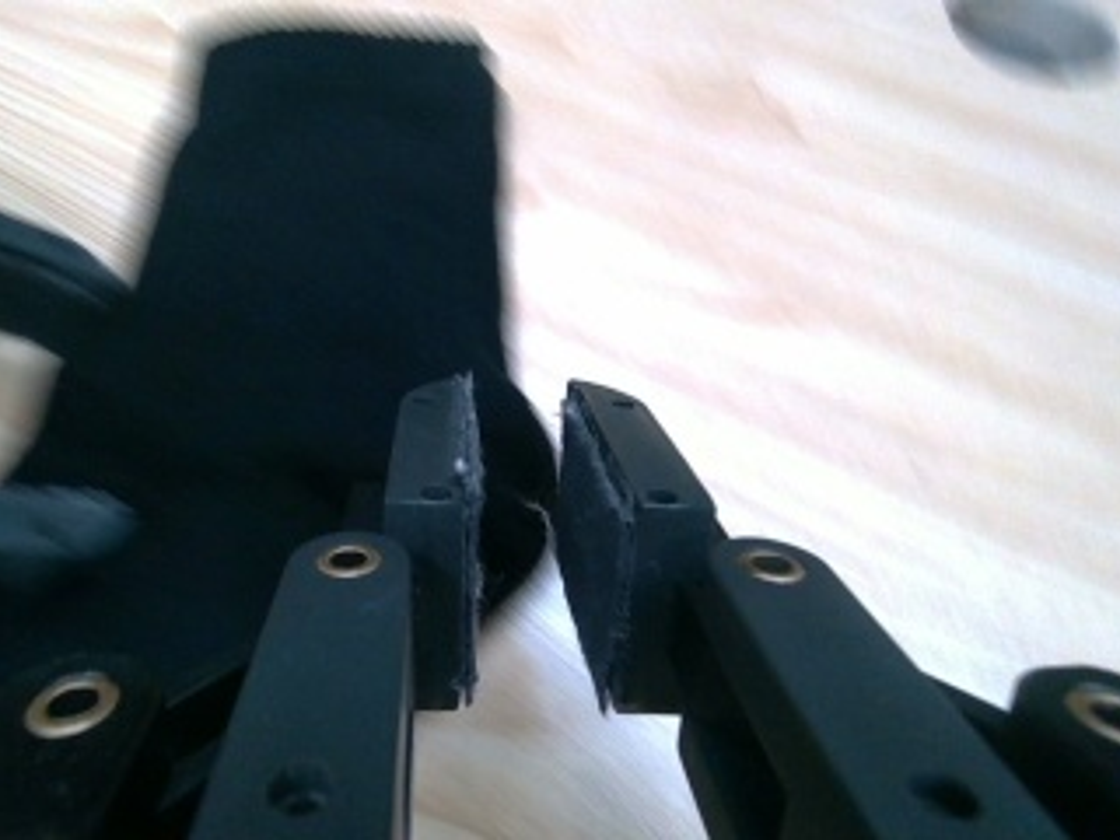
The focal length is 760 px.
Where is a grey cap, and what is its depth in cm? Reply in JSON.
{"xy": [1034, 36], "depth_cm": 23.4}
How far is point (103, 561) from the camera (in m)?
0.117
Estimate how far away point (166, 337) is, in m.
0.150
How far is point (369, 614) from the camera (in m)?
0.061
